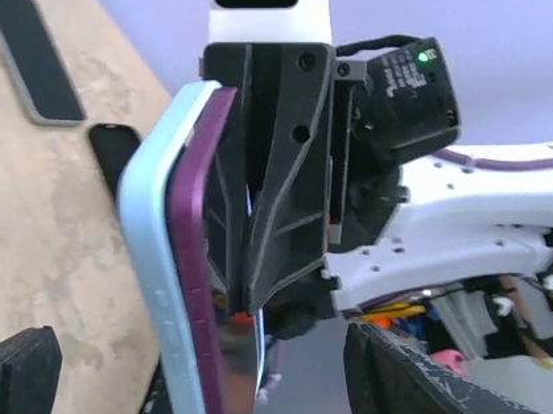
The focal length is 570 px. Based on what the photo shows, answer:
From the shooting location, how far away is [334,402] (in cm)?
78.0

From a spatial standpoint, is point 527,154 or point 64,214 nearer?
point 527,154

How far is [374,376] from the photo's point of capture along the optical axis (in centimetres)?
12.4

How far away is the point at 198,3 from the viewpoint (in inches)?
27.92

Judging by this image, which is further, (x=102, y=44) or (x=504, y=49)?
(x=504, y=49)

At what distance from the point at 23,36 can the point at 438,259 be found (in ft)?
1.43

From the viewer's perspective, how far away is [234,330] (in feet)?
0.67

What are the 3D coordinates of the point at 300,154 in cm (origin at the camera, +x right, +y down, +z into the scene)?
(0.9, -2.1, 23.8)

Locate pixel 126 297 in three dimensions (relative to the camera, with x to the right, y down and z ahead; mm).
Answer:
(-140, 84, 512)

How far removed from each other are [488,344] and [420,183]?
1327 mm

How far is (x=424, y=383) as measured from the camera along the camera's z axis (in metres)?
0.10

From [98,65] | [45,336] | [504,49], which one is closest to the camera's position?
[45,336]

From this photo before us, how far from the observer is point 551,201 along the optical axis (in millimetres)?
442

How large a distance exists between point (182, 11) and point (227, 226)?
1.879 feet

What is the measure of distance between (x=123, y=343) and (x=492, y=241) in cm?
33.6

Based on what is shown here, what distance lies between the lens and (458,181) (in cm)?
43.1

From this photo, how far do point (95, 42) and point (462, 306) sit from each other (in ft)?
3.83

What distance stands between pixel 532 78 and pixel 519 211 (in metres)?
0.33

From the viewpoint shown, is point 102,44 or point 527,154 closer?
point 527,154

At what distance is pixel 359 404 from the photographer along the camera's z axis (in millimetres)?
136

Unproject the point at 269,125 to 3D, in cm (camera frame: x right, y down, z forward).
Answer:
(-0.4, -3.7, 26.3)

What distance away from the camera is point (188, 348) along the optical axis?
6.54 inches

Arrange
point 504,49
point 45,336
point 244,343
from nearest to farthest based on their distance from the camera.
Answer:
point 45,336 → point 244,343 → point 504,49
